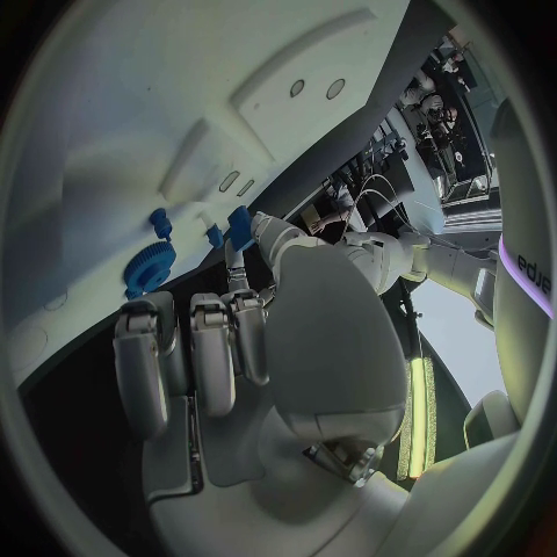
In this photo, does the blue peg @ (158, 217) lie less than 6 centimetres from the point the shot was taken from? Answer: No.
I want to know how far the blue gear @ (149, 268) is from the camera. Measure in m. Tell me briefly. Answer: From the viewpoint of this photo, the blue gear @ (149, 268) is 0.126 metres away.
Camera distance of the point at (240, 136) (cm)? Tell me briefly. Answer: The distance between the lens and the point at (240, 136) is 9.6 centimetres.
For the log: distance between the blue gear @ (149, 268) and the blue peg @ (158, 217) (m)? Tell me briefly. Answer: The Euclidean distance from the blue gear @ (149, 268) to the blue peg @ (158, 217) measures 0.055 metres.
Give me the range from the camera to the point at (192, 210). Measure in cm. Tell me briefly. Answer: The point at (192, 210) is at a depth of 13.7 centimetres.
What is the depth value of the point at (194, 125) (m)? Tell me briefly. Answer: The camera sees the point at (194, 125) at a depth of 0.065 metres.
